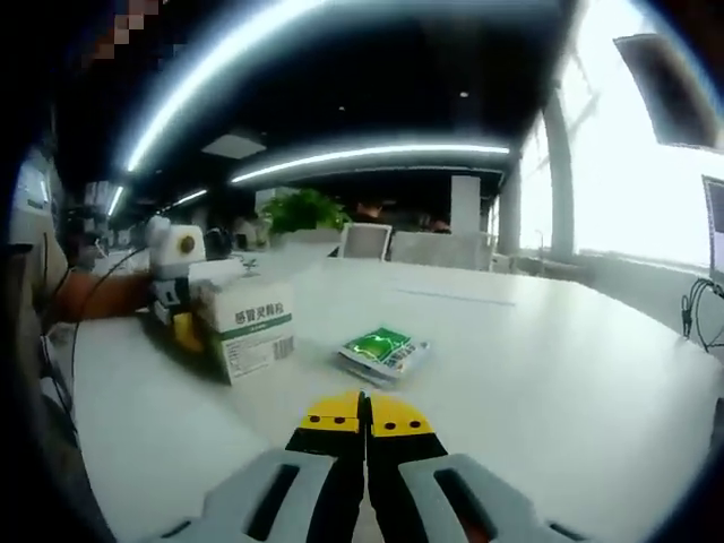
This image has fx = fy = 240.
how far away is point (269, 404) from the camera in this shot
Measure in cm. Point (269, 404) sits about 14.0cm away.
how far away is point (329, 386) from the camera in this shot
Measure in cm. Point (329, 386) sits about 17.3cm away.
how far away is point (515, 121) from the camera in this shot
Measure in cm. Point (515, 121) sits about 247.2cm away.
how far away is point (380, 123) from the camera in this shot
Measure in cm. Point (380, 123) sits about 298.1cm away.
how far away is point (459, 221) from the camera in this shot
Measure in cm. Point (459, 221) sits about 459.8cm away.
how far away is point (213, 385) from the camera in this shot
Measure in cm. Point (213, 385) sits about 14.6cm away.
